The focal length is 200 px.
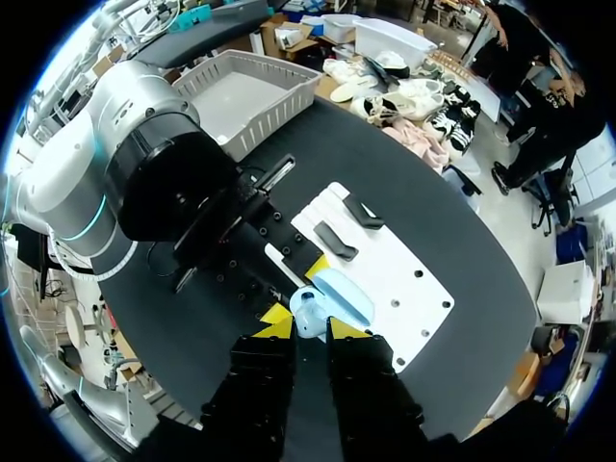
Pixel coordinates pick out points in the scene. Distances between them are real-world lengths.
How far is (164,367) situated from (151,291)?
156 millimetres

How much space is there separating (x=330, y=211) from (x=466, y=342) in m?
0.362

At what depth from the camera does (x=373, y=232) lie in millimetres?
303

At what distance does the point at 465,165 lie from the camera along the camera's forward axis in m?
1.177

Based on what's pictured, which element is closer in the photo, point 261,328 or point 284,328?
point 284,328

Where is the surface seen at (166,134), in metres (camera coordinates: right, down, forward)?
(-0.063, -0.046, 0.061)

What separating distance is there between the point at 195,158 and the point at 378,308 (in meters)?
0.290

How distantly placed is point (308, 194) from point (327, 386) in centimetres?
31.4

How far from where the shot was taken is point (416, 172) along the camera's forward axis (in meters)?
0.336

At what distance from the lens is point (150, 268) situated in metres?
0.299

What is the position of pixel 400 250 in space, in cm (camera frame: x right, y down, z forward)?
(13.9, 1.4, 29.8)

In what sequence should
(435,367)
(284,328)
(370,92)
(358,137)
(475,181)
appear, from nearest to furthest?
(284,328)
(435,367)
(358,137)
(370,92)
(475,181)

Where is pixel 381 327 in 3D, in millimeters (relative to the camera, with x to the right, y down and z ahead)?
(105, 130, 275)

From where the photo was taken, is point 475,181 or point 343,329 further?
point 475,181

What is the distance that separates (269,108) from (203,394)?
1.683 ft

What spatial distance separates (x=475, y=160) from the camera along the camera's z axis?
1.203 metres

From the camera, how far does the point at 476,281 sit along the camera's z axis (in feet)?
0.965

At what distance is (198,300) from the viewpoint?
0.290m

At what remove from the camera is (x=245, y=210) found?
0.126 m

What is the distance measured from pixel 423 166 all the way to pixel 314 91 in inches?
10.48

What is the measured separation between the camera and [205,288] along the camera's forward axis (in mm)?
294

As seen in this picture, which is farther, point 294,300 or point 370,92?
point 370,92

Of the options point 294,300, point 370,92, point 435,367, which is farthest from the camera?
point 370,92
